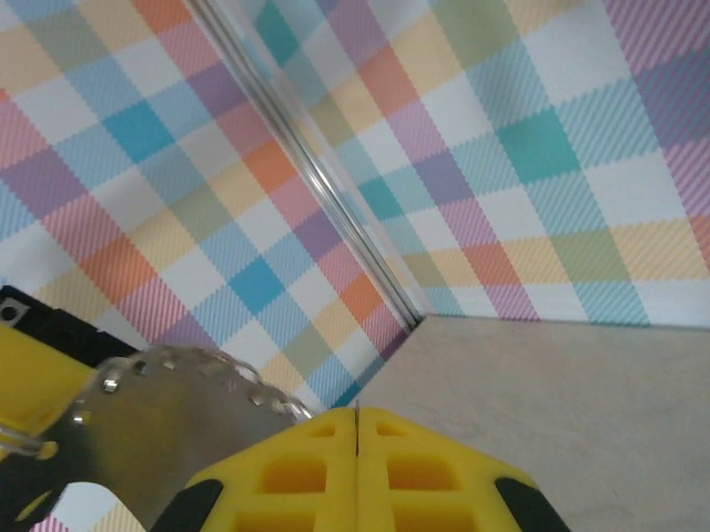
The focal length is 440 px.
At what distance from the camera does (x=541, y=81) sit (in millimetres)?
505

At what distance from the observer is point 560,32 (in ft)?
1.509

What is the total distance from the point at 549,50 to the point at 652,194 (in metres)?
0.204

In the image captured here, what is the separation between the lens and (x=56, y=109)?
2.309 ft

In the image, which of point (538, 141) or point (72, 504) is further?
point (72, 504)

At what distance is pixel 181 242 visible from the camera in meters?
0.792

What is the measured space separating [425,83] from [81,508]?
2.758 feet

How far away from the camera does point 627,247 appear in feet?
1.843

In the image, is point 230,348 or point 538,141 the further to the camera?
point 230,348

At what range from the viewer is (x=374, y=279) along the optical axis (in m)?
1.009

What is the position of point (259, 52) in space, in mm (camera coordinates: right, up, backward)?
(-174, 412, -829)

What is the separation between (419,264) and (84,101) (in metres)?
0.676

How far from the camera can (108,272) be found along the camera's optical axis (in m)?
0.728

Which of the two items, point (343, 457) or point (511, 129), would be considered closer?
point (343, 457)

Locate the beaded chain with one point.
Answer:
(189, 360)

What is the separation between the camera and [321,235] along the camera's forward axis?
94.5cm

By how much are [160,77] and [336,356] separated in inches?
25.47

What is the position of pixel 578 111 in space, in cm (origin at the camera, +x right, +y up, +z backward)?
(26.4, 18.0, -49.8)
